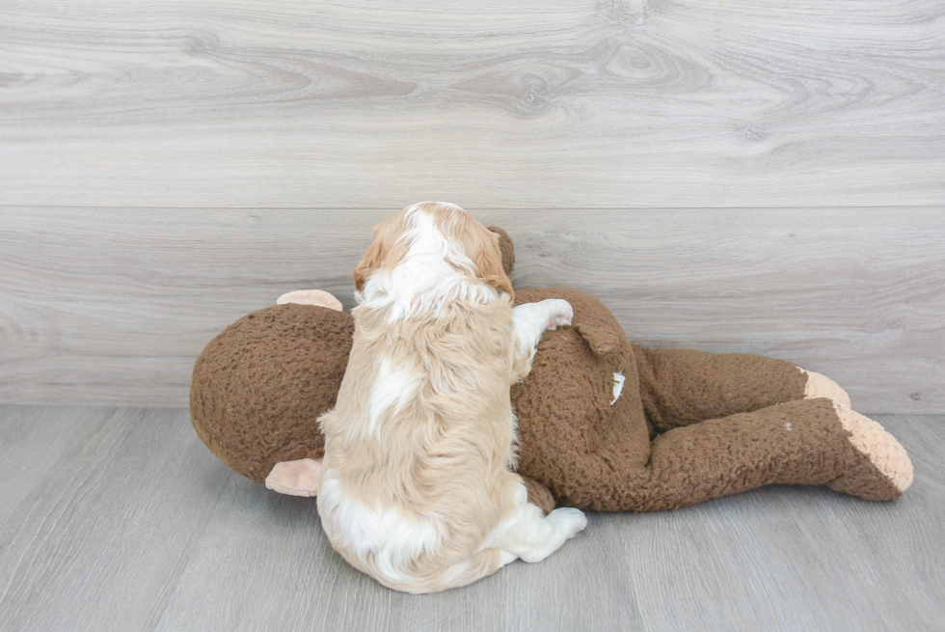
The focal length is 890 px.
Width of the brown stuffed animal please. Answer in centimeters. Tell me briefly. That'd be about 16 cm.
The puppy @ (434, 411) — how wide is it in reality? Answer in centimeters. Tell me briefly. Close to 12 cm.
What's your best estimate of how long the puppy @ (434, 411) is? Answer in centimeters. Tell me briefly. 25 cm or so.
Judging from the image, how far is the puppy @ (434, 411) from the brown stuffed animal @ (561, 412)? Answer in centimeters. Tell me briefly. About 11 cm, straight-line.
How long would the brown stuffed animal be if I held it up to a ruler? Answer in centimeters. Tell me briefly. I'd say 52 cm.
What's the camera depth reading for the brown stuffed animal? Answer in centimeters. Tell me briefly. That's 63 cm.
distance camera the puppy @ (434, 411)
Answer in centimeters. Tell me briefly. The puppy @ (434, 411) sits about 57 cm away.
